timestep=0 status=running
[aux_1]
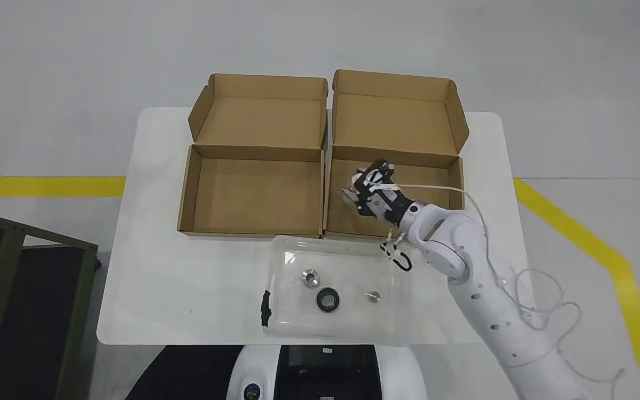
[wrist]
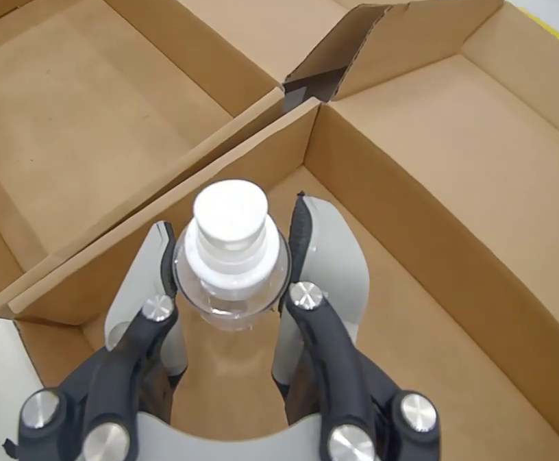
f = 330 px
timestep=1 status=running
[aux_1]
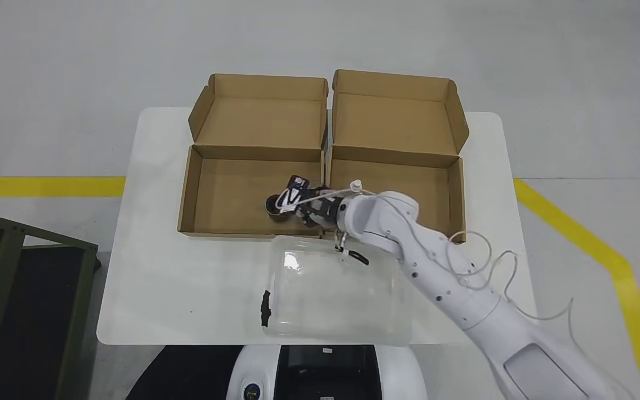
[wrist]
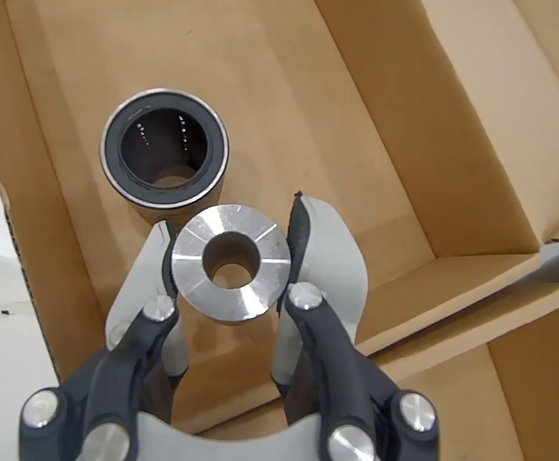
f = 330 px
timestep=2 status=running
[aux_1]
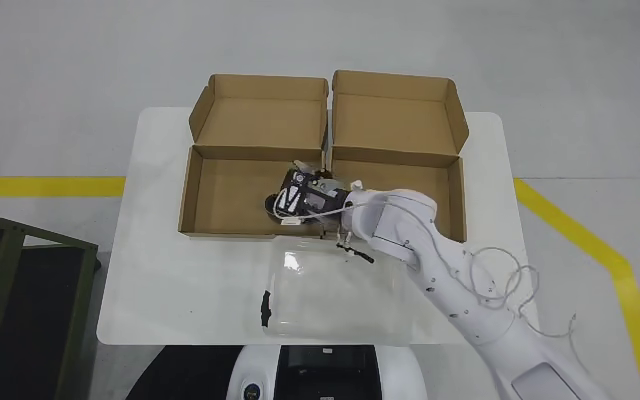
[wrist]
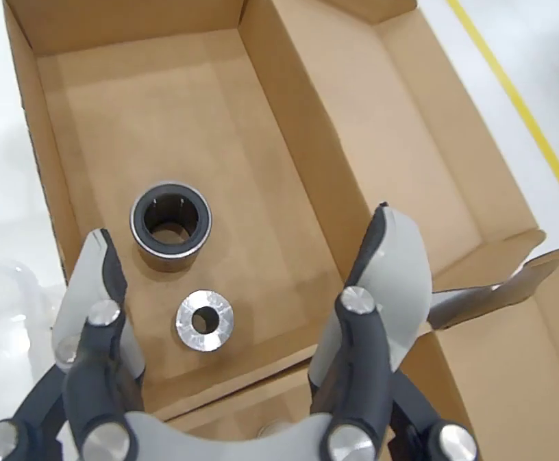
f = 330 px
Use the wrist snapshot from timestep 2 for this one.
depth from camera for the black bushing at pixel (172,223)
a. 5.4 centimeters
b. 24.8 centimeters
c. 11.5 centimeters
b.
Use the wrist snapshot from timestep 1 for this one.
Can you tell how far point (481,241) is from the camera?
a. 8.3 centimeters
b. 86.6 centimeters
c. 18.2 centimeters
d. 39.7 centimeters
c.
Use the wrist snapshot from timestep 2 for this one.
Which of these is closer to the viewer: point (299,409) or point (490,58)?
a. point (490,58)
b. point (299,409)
b.
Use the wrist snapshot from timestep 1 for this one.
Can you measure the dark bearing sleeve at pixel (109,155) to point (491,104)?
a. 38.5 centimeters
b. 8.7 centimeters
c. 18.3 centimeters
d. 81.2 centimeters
c.
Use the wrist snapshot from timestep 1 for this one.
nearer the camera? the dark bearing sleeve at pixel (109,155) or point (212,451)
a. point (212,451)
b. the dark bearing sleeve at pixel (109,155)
a.
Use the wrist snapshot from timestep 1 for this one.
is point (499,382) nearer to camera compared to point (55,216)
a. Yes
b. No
b.
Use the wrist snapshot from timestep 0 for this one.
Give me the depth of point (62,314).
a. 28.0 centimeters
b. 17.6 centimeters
b.
